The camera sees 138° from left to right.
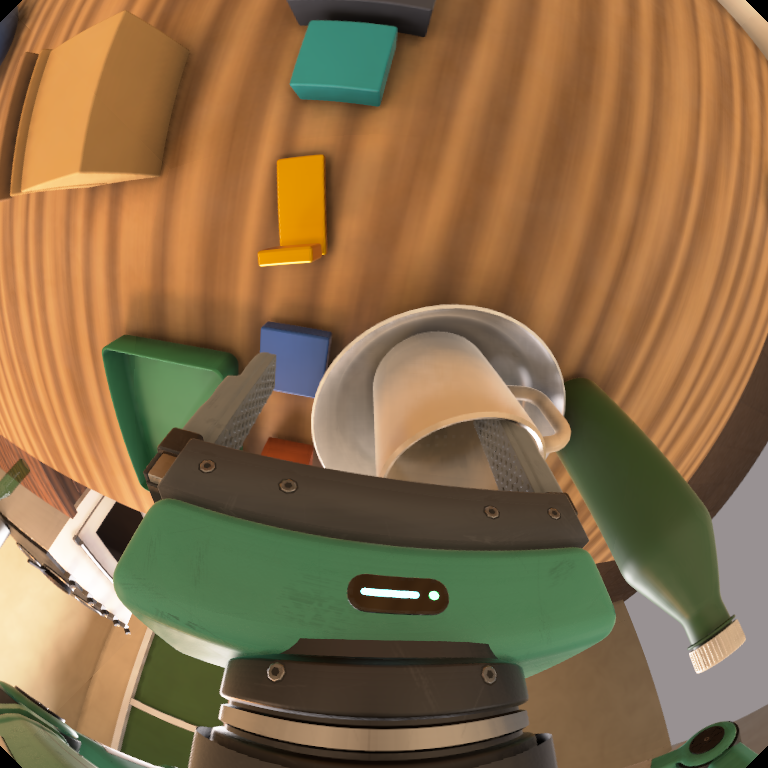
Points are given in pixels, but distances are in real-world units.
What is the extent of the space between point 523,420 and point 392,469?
3.73 inches

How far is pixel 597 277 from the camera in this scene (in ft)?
0.706

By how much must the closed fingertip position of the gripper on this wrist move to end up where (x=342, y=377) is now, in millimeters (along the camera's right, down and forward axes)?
(-28, -8, 63)

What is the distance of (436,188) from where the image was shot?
0.190 m

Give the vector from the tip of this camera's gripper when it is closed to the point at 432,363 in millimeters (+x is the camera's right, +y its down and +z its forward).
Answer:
(30, -15, 17)

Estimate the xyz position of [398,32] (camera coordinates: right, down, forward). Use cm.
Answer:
(1.0, -25.1, 12.6)

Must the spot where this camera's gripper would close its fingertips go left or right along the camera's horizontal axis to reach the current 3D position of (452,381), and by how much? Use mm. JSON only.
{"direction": "right", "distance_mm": 37}

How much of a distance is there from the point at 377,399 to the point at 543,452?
0.350 feet

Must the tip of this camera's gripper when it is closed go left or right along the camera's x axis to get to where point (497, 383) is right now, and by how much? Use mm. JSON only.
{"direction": "right", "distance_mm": 65}

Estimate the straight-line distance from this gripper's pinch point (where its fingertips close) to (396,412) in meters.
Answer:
0.014

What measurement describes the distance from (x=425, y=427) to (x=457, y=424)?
12.8cm

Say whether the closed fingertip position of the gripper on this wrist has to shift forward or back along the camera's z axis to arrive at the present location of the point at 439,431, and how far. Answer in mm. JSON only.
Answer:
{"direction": "forward", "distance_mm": 98}

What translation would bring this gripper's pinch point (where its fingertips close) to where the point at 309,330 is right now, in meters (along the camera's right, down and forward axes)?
(-0.055, -0.044, 0.070)

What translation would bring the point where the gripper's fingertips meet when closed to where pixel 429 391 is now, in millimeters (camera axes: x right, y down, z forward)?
(25, 0, -5)

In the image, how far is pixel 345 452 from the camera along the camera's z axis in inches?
10.13

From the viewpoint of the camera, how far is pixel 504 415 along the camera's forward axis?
0.455ft

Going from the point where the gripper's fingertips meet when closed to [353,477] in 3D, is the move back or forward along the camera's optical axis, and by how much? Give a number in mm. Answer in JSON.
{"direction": "back", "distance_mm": 89}

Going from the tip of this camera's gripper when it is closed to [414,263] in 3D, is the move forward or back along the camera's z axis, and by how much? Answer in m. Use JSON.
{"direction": "forward", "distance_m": 0.052}

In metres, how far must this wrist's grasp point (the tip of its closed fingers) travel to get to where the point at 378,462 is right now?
0.038

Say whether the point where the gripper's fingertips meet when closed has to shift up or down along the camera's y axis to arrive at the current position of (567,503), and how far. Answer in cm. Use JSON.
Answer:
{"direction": "down", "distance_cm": 3.2}
